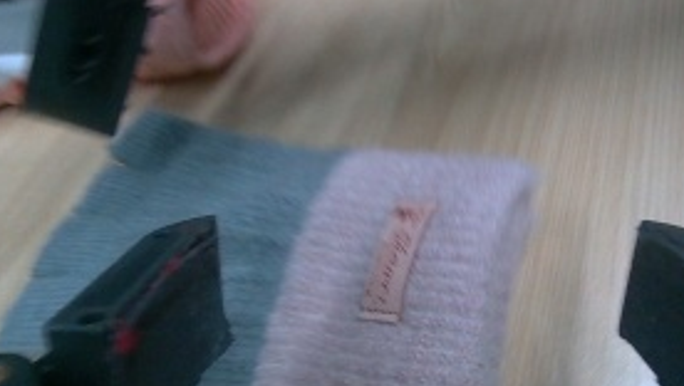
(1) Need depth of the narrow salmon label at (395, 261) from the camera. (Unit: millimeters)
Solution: 140 mm
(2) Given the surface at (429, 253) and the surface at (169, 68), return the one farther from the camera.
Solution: the surface at (169, 68)
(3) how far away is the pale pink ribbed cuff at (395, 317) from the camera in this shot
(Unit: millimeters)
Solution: 129 mm
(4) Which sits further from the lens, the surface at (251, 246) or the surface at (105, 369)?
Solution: the surface at (251, 246)
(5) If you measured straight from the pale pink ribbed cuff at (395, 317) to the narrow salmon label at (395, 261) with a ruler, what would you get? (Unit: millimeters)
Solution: 16 mm
